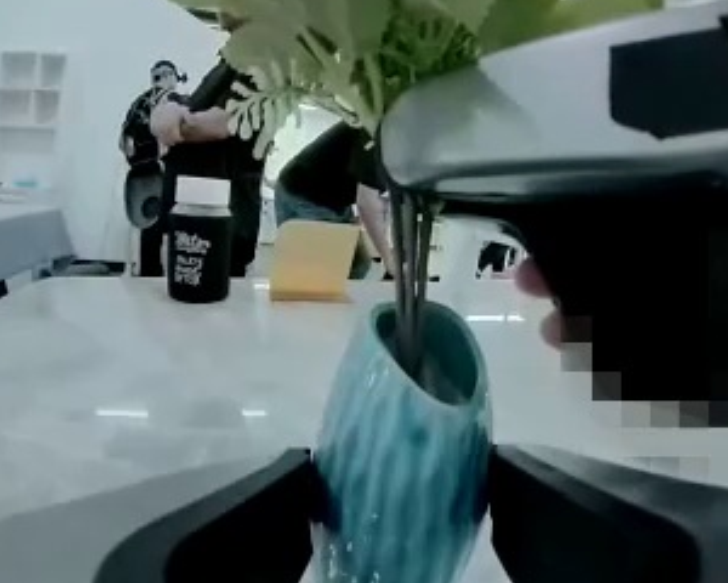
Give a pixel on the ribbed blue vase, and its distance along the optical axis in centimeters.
(x=401, y=496), 6.4 cm
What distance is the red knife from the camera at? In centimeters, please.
red knife not visible
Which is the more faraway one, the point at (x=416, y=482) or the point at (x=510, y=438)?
point at (x=510, y=438)
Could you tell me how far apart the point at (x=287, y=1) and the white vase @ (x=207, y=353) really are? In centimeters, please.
not found
